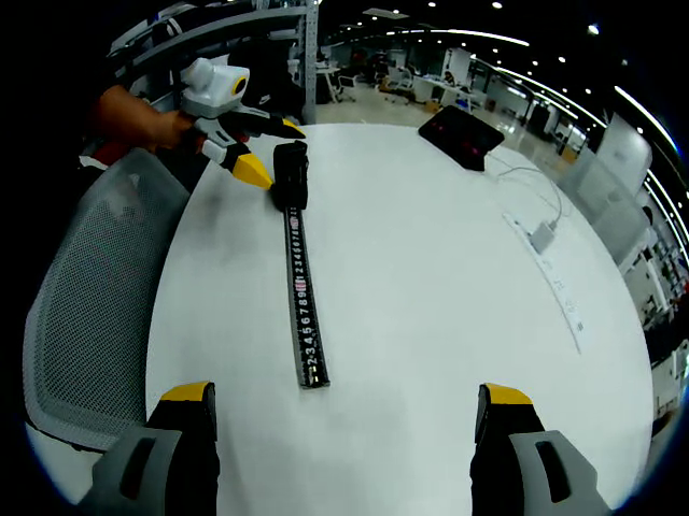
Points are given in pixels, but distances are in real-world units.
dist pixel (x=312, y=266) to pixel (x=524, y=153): 4125 millimetres.
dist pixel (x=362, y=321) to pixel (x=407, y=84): 4937 millimetres.
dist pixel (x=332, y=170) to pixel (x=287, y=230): 162 millimetres.
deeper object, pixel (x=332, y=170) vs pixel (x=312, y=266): Pixel (x=332, y=170).
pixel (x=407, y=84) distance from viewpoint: 3206 millimetres.
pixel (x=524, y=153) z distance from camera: 2453 millimetres.
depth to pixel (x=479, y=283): 251 millimetres.
